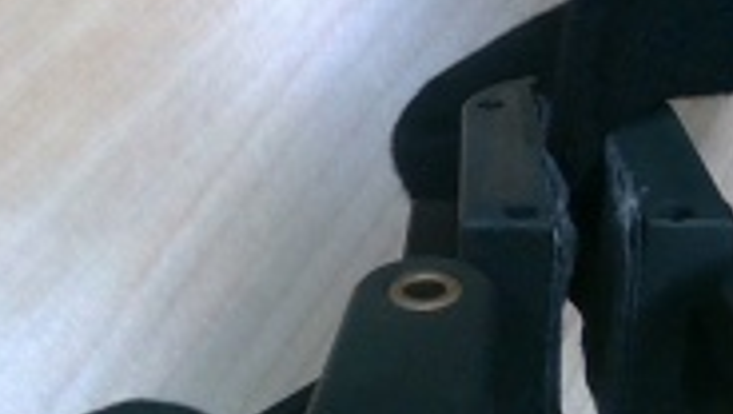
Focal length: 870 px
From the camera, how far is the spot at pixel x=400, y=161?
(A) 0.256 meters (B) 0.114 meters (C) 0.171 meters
(C)
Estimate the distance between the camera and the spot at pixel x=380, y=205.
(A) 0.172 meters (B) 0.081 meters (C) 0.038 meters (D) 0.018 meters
(A)
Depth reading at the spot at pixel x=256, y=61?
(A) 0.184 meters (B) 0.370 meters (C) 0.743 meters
(A)
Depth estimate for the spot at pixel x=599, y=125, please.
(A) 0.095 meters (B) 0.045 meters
(A)
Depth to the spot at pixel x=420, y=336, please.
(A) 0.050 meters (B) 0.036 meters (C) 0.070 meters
(C)
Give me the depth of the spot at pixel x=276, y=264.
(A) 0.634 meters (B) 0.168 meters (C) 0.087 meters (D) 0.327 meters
(B)
